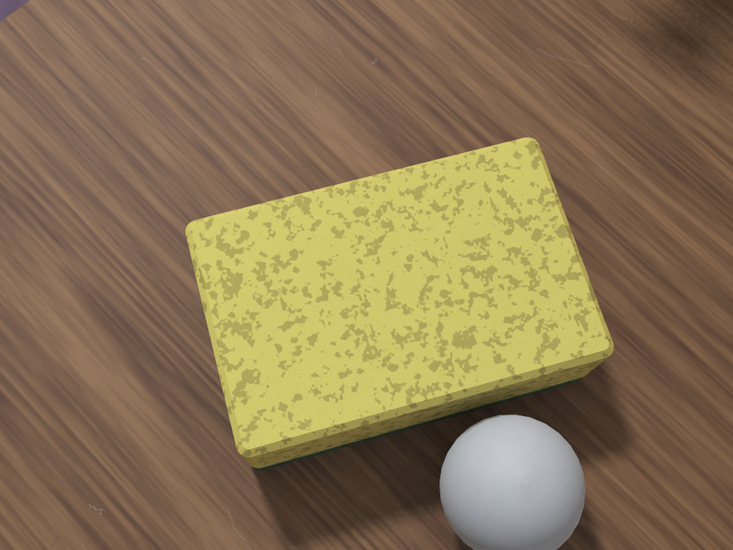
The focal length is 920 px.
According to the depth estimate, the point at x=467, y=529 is 10.3 in from the camera.
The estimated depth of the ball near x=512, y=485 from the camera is 9.9 in.
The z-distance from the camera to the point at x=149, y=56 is 13.3 in.
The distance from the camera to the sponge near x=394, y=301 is 10.7 in.
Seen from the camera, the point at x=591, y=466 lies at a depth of 11.7 in.
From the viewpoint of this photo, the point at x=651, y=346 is 12.2 in away.
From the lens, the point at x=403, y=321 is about 10.6 in away.
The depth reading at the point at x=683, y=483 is 11.6 in.
